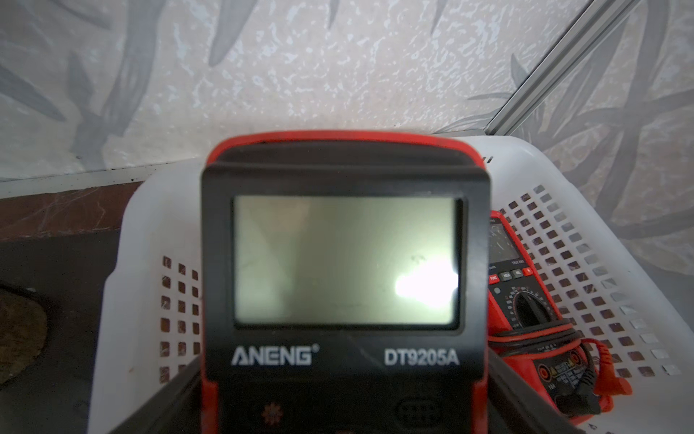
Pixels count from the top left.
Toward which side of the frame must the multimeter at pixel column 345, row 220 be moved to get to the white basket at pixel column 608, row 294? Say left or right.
right
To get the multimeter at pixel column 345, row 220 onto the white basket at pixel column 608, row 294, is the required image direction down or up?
down
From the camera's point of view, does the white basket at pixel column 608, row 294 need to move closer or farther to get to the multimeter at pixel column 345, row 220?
closer
